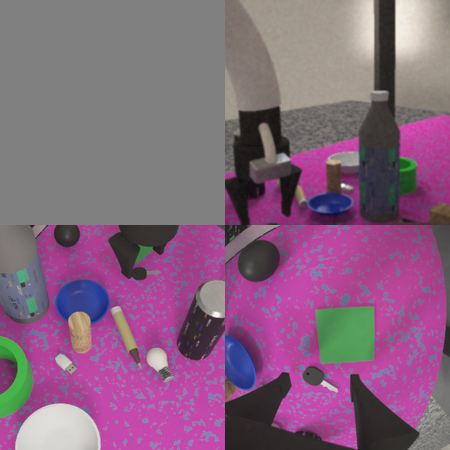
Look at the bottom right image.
Advance the TCP 3 centimetres along its approach direction: would it remain short of the key? (yes/no) Answer: No.
Gripper pointing at the key with under 2 centimetres of offset from its axis? (yes/no) Answer: Yes.
